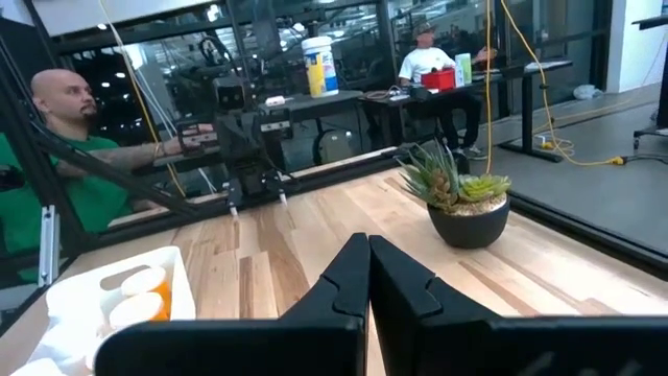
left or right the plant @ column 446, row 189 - Right.
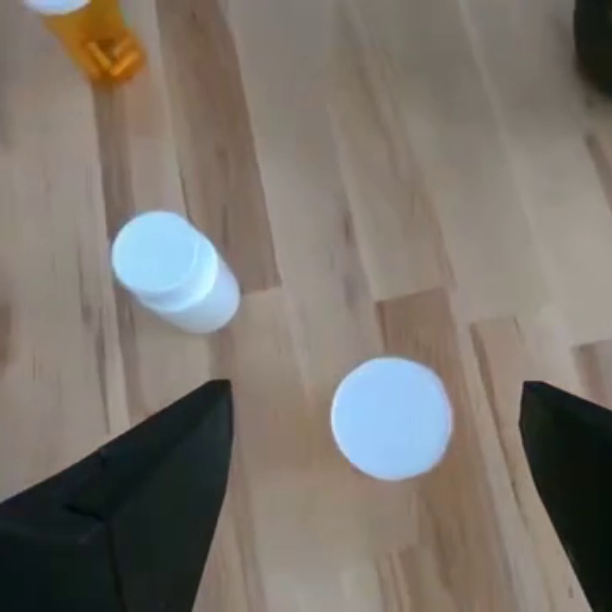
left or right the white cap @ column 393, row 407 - Right.
